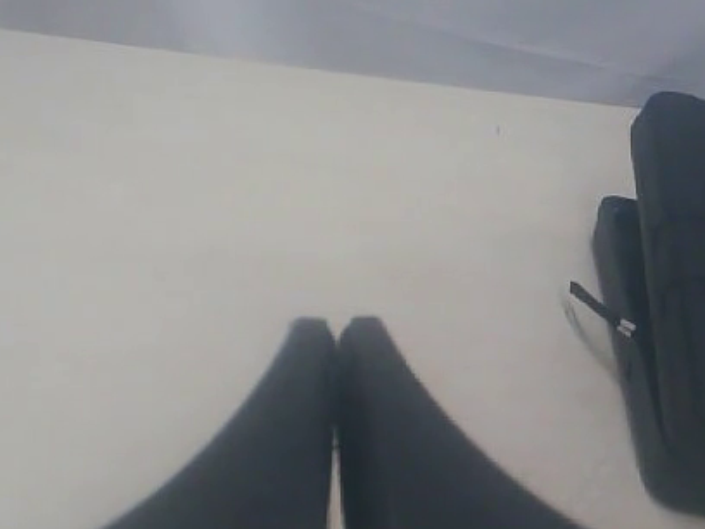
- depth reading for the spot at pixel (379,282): 45.2 cm
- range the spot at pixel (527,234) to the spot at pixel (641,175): 7.5 cm
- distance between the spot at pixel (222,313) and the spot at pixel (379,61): 66.0 cm
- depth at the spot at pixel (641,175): 46.5 cm
